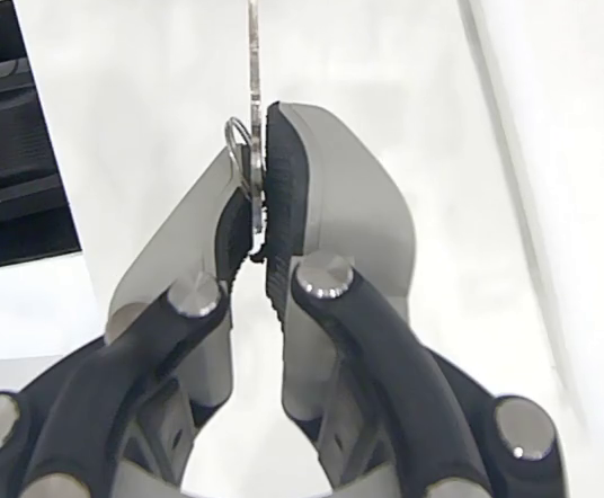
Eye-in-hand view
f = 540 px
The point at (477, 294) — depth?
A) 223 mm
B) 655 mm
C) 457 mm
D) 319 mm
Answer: D)
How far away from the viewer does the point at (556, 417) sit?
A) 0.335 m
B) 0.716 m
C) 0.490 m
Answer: A)
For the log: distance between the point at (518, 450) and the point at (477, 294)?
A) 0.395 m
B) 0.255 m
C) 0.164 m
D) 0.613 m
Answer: B)
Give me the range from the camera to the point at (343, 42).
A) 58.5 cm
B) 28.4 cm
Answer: B)
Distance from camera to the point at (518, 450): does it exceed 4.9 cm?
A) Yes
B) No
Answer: A)
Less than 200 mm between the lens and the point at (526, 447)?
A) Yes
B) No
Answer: A)
